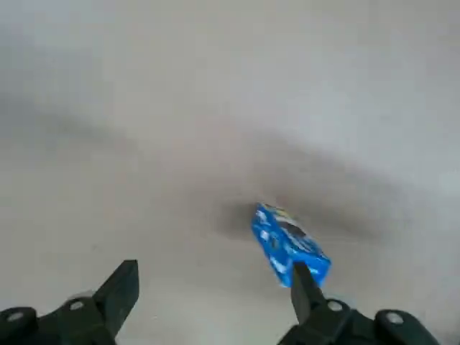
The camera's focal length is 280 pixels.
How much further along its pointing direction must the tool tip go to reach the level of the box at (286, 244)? 8.7 in
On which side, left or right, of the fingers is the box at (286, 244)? Right
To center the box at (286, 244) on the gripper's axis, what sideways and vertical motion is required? Right by 3.1 in, down by 2.8 in
